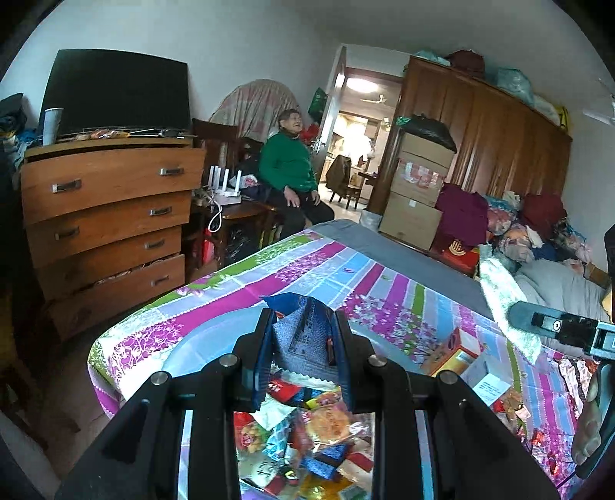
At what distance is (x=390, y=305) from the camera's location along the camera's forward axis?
27.61 inches

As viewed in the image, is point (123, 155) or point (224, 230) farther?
point (224, 230)

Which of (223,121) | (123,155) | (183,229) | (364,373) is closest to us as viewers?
(364,373)

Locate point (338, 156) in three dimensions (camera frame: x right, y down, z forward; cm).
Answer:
(60.4, -189.6, 422.2)

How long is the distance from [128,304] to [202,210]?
0.665 meters

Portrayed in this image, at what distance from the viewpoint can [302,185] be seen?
1.736 metres

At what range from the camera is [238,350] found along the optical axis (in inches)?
3.32

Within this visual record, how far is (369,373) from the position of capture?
0.073 meters

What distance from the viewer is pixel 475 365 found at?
0.923 feet

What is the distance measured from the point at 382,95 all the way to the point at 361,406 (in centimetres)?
474.2

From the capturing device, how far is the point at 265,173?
62.79 inches

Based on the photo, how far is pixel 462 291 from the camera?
3.222 feet

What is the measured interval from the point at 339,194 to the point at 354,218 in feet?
2.665

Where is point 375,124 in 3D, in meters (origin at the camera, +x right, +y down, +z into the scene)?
(1.480, -2.789, 4.342)

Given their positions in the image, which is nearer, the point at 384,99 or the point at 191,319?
the point at 191,319

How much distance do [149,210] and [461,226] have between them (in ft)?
6.294

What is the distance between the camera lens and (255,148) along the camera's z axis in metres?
1.865

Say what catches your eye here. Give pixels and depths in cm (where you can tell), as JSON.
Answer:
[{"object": "dark blue snack packet", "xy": [303, 330], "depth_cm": 10.2}, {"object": "orange box", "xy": [454, 350], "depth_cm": 37.1}, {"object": "striped floral sheet", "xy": [346, 277], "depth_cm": 76.8}, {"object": "pale blue basin", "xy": [203, 342]}, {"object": "wooden dresser", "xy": [107, 215], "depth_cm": 62.8}]
